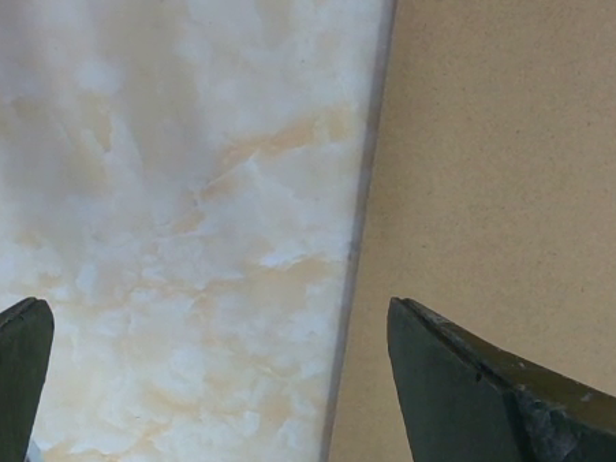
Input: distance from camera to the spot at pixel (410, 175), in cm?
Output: about 22 cm
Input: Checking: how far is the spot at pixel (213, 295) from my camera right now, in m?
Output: about 0.23 m
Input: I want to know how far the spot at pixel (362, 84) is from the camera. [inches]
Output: about 8 in
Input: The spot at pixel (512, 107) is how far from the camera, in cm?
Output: about 21 cm
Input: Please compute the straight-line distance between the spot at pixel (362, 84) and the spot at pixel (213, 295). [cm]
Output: about 10 cm
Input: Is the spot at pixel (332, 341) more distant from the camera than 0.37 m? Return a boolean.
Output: false
